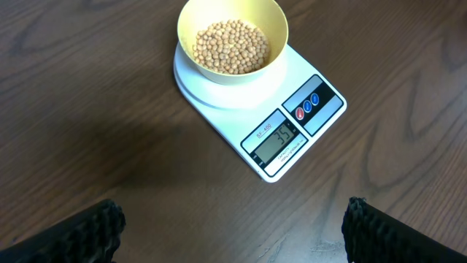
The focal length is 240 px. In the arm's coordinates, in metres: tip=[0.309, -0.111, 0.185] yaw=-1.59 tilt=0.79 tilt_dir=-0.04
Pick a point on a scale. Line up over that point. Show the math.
Scale: at (271, 114)
Where the gripper would land: (229, 214)
Offset right in the image ≈ 0.050 m
Offset up in the image ≈ 0.117 m
Image right, in the arm's axes = (cos(yaw), sin(yaw)) = (cos(-1.59), sin(-1.59)) = (-0.019, -1.000)
Image up, in the arm's axes = (-sin(yaw), cos(yaw)) = (1.000, -0.019)
Move = offset right · image right + offset up · image up = 0.050 · (-0.019, -1.000) + 0.117 · (1.000, -0.019) = (0.116, -0.052) m
Target = tip + move = (0.309, -0.111) + (0.116, -0.052) = (0.425, -0.163) m
Length of the move = √(0.116² + (-0.052)²) = 0.127 m
Lined up before the move (within 0.02 m)? 0.127 ≥ 0.02, so no
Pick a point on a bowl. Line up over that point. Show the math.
Bowl: at (203, 12)
Where the gripper would land: (229, 214)
Offset right in the image ≈ -0.035 m
Offset up in the image ≈ 0.221 m
Image right, in the arm's axes = (cos(yaw), sin(yaw)) = (cos(-1.59), sin(-1.59)) = (-0.019, -1.000)
Image up, in the arm's axes = (-sin(yaw), cos(yaw)) = (1.000, -0.019)
Move = offset right · image right + offset up · image up = -0.035 · (-0.019, -1.000) + 0.221 · (1.000, -0.019) = (0.222, 0.031) m
Target = tip + move = (0.309, -0.111) + (0.222, 0.031) = (0.531, -0.080) m
Length of the move = √(0.222² + 0.031²) = 0.224 m
Lined up before the move (within 0.02 m)? 0.224 ≥ 0.02, so no
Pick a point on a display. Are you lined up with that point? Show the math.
Display: at (279, 138)
Where the gripper would land: (229, 214)
Offset right in the image ≈ 0.059 m
Offset up in the image ≈ 0.087 m
Image right, in the arm's axes = (cos(yaw), sin(yaw)) = (cos(-1.59), sin(-1.59)) = (-0.019, -1.000)
Image up, in the arm's axes = (-sin(yaw), cos(yaw)) = (1.000, -0.019)
Move = offset right · image right + offset up · image up = 0.059 · (-0.019, -1.000) + 0.087 · (1.000, -0.019) = (0.086, -0.061) m
Target = tip + move = (0.309, -0.111) + (0.086, -0.061) = (0.395, -0.172) m
Length of the move = √(0.086² + (-0.061)²) = 0.105 m
Lined up (within 0.02 m)? 0.105 ≥ 0.02, so no
